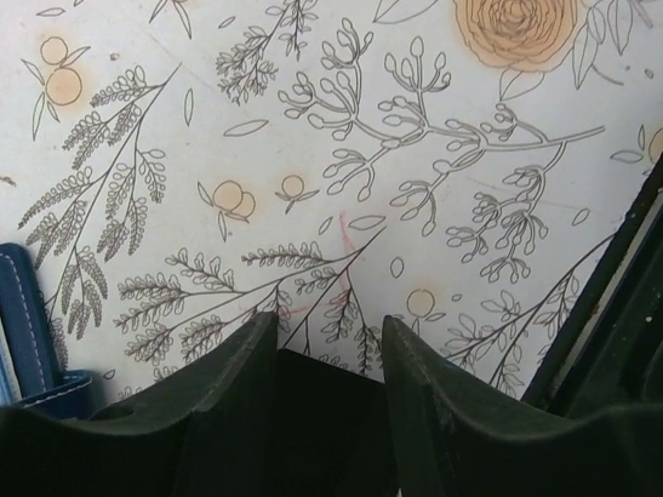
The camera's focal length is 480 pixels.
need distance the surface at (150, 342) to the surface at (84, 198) 0.050 meters.
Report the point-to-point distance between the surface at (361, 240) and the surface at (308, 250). 0.017 meters.
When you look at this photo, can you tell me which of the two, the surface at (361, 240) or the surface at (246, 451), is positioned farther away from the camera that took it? The surface at (361, 240).
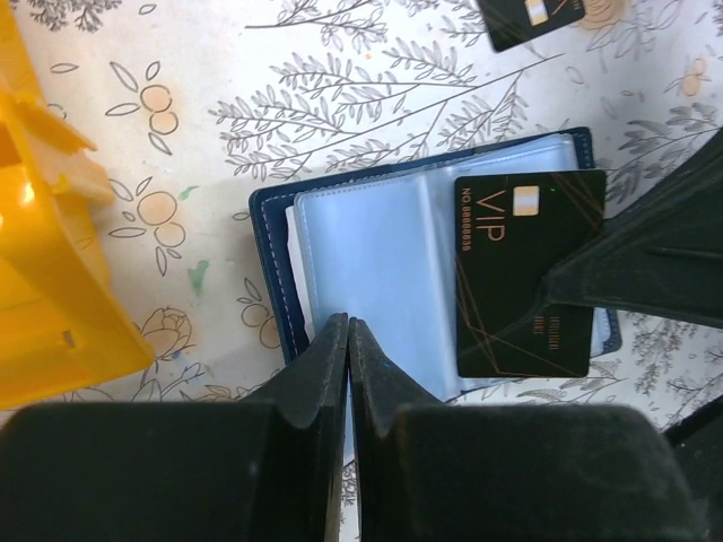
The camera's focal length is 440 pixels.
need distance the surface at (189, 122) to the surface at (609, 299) 0.163 meters.
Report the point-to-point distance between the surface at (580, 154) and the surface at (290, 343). 0.144 meters.
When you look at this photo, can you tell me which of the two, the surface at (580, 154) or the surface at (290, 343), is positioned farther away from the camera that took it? The surface at (580, 154).
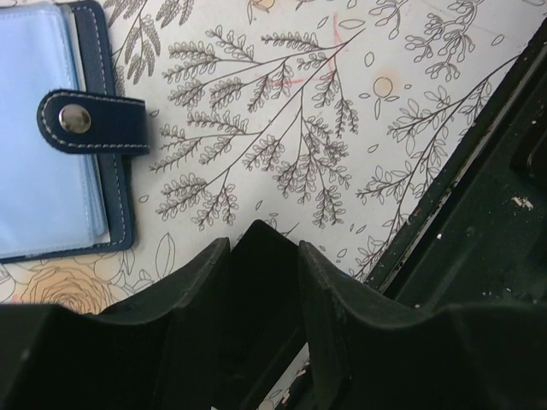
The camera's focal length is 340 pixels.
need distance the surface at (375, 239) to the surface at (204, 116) 0.096 meters.
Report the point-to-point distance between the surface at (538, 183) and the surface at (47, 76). 0.221 meters.
